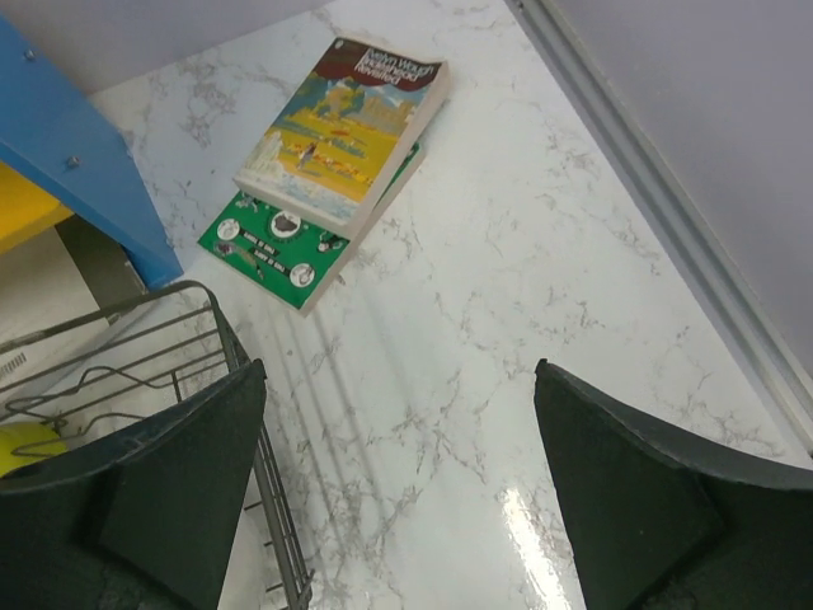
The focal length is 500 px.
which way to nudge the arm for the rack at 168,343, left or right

left

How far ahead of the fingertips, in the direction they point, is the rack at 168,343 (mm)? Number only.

192

